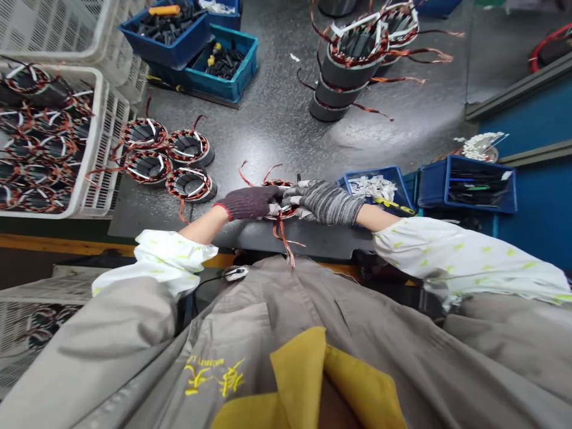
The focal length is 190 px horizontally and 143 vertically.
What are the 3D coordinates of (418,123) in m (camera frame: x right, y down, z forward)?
(0.402, -0.372, 0.645)

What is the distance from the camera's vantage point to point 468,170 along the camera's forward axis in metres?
0.523

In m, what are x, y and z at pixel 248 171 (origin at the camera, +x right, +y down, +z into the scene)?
(-0.116, -0.173, 0.558)

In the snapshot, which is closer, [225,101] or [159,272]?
[159,272]

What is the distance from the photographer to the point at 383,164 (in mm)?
628

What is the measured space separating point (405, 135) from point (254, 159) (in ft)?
1.573

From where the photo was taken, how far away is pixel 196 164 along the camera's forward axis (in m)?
0.449

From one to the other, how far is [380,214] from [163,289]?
0.351m

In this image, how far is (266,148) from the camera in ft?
1.864

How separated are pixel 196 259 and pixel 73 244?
5.557 feet

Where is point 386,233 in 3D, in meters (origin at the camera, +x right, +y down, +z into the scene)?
(0.151, 0.038, 0.311)

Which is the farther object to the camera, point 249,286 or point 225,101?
point 225,101

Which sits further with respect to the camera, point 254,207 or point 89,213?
point 89,213

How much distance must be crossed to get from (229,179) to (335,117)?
400mm

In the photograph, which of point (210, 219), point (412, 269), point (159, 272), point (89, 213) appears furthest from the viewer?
point (89, 213)

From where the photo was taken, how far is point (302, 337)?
6.89 inches

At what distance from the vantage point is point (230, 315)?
21.4cm

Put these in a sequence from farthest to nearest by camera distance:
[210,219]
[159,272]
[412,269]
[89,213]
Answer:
[89,213] → [412,269] → [210,219] → [159,272]

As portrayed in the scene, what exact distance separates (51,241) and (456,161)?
7.333 feet

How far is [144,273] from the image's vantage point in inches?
8.44

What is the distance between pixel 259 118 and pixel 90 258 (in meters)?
1.555

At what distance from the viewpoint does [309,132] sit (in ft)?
1.938

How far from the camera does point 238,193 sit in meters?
0.318
